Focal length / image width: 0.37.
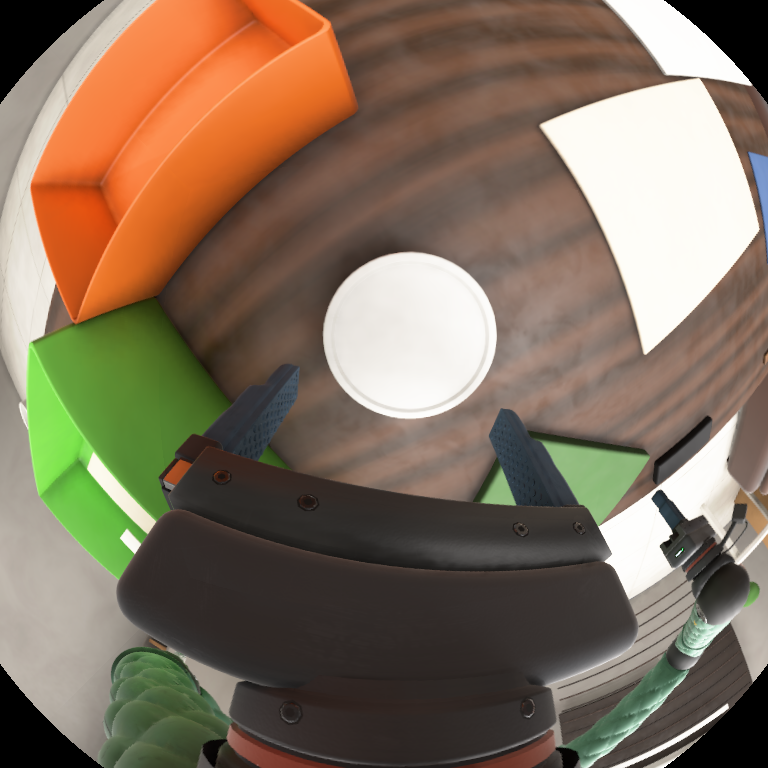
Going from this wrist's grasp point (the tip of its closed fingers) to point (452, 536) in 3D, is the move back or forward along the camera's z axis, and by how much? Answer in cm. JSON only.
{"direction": "back", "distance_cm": 9.8}

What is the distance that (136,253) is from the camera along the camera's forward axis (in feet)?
0.41

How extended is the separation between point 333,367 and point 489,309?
0.10 metres

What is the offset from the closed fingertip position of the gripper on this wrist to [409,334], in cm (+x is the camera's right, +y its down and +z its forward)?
(0.6, -3.9, 1.2)

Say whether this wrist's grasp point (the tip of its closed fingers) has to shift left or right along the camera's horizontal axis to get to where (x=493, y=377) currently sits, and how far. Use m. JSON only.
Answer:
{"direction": "right", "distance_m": 0.082}

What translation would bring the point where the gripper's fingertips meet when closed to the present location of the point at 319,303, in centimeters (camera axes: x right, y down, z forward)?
(-5.7, -7.1, 5.4)

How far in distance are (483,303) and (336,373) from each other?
9.7cm

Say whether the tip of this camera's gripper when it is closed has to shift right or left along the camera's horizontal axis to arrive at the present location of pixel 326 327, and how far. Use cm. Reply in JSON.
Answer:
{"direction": "left", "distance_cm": 4.2}

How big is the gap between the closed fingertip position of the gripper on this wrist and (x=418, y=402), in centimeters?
3.4

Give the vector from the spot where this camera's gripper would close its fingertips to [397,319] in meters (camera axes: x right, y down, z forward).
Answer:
(-0.001, -0.047, 0.009)

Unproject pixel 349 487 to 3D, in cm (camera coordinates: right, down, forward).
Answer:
(-0.8, 2.4, 6.3)

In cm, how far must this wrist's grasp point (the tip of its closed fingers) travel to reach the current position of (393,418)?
9.6

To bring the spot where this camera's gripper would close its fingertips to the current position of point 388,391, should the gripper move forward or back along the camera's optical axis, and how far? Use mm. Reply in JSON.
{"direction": "forward", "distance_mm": 29}

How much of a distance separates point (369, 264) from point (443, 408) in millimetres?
100

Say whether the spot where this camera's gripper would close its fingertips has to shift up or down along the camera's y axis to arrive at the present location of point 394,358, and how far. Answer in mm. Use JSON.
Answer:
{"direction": "up", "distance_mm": 26}

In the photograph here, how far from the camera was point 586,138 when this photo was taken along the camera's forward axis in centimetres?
12.5

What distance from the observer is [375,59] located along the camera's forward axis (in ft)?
0.38

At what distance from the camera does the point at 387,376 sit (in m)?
0.18

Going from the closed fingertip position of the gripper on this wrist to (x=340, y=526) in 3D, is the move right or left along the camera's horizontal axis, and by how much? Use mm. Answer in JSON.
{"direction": "left", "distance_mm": 17}

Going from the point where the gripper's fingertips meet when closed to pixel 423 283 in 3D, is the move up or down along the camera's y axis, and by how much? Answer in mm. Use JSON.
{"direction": "up", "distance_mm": 66}
